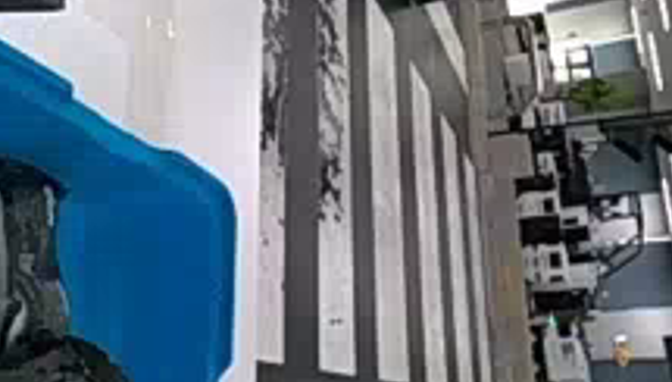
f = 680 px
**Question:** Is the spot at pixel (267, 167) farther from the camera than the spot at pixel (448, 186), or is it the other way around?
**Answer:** The spot at pixel (448, 186)

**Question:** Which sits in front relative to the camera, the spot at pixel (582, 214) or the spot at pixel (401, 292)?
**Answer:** The spot at pixel (401, 292)

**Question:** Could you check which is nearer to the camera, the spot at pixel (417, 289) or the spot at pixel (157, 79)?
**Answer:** The spot at pixel (157, 79)

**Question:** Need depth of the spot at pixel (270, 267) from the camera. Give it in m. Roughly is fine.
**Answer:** 2.4 metres

